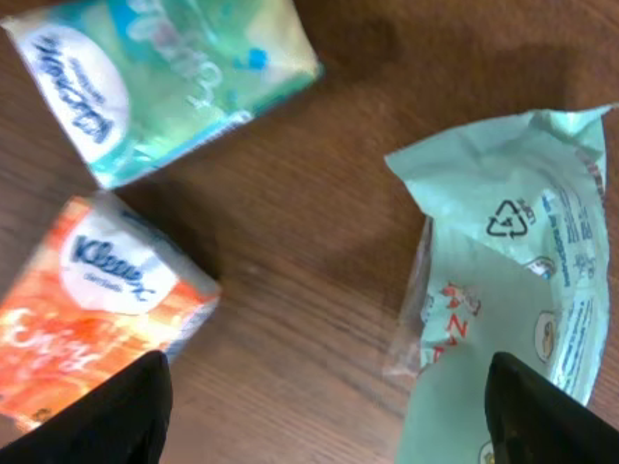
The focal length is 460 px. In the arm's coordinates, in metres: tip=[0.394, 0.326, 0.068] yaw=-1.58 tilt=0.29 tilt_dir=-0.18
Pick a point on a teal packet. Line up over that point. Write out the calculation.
Teal packet: at (164, 58)
Going straight down, the gripper lands at: (314, 280)
Error right in the image ≈ -0.040 m
Error up in the image ≈ 0.071 m
Image right, in the arm's axes = (cos(yaw), sin(yaw)) = (cos(-1.58), sin(-1.58)) = (-0.009, -1.000)
Image up, in the arm's axes = (-sin(yaw), cos(yaw)) = (1.000, -0.009)
Move = error right × image right + error up × image up = -0.040 × (-0.009, -1.000) + 0.071 × (1.000, -0.009) = (0.071, 0.039) m
Goal = tip + move = (0.394, 0.326) + (0.071, 0.039) = (0.465, 0.365) m
Distance to move = √(0.071² + 0.039²) = 0.081 m
Lined up already (within 0.02 m)? 0.081 ≥ 0.02, so no
